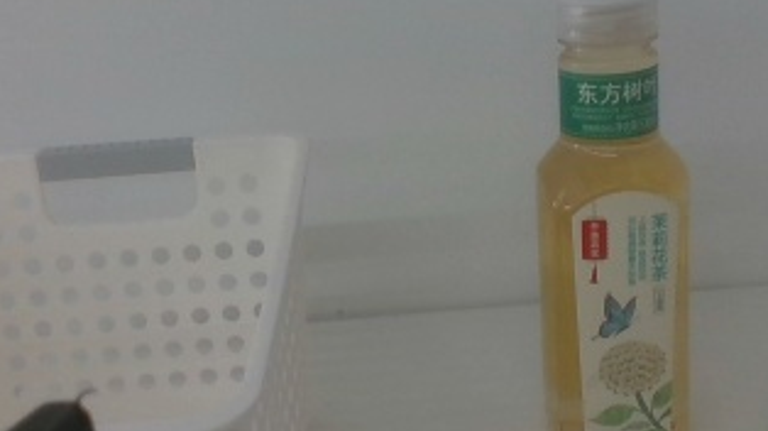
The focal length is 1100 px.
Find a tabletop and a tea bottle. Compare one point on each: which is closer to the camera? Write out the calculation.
Tabletop: pixel (431, 385), depth: about 58.0 cm
Tea bottle: pixel (617, 236), depth: about 43.7 cm
Comparison: 43.7 < 58.0
Closer to the camera: tea bottle
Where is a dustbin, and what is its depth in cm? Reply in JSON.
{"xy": [152, 346], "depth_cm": 54.5}
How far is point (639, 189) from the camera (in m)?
0.430
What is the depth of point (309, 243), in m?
0.654
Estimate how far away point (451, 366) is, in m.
0.599
